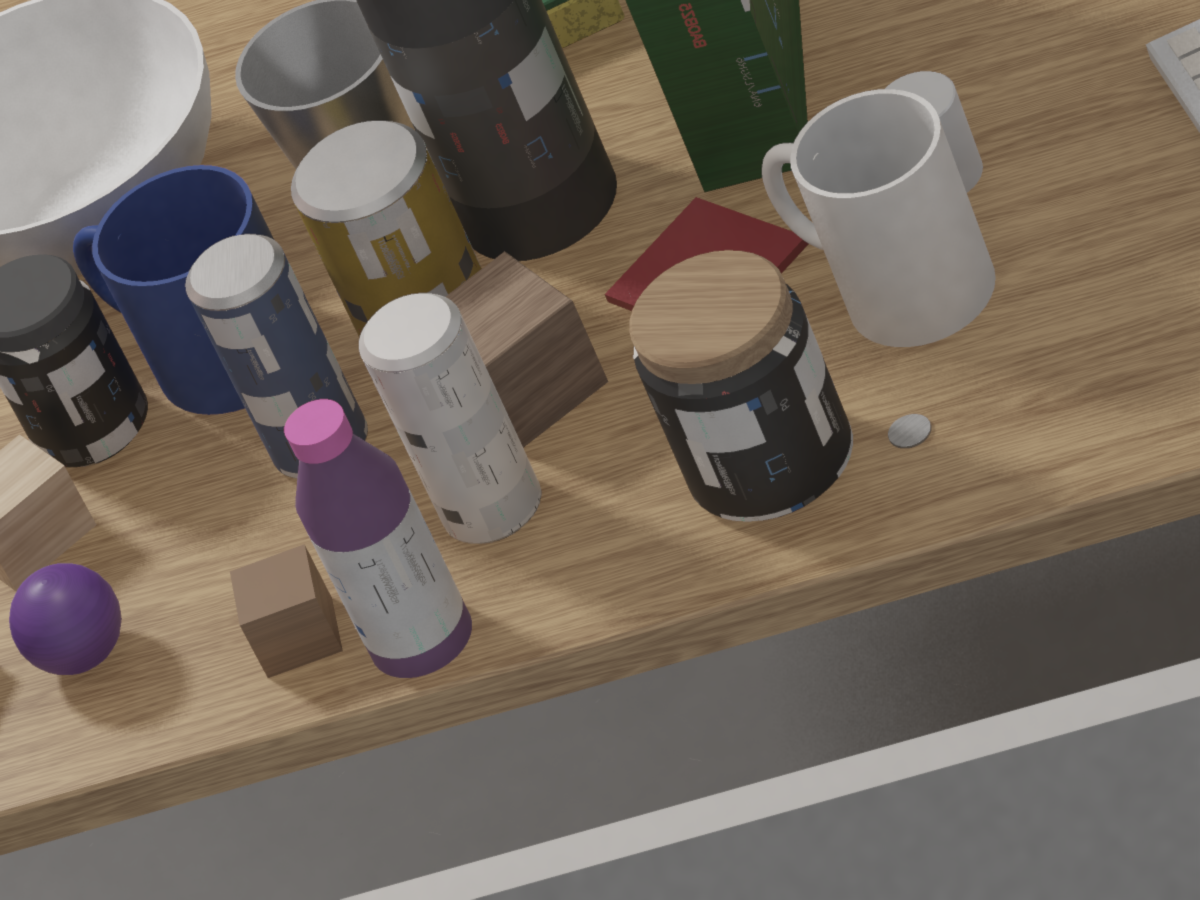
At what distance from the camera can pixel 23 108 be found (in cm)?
303.7

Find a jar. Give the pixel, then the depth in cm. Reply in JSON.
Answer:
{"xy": [739, 386], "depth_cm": 259.6}

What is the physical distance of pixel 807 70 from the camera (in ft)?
9.498

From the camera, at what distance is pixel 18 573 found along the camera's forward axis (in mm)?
2798

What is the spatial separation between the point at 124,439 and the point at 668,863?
28.28 inches

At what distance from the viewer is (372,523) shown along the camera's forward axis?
102.13 inches

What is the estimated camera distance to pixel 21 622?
2713mm

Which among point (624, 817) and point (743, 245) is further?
point (624, 817)

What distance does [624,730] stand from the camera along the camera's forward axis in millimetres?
3547

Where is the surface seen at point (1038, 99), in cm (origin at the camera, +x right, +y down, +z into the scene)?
(22.9, -18.3, 282.0)

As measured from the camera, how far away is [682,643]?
2.647m

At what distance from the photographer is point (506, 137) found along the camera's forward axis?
9.183 feet

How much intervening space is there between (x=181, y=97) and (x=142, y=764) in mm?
472

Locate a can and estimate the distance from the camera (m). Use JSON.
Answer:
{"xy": [450, 418], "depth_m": 2.651}

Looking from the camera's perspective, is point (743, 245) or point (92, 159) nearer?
point (743, 245)

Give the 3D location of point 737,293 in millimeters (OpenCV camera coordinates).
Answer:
(67, -76, 2614)

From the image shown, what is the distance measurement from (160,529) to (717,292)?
1.175 feet

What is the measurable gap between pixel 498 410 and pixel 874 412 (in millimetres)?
188

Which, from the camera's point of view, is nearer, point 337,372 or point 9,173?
point 337,372
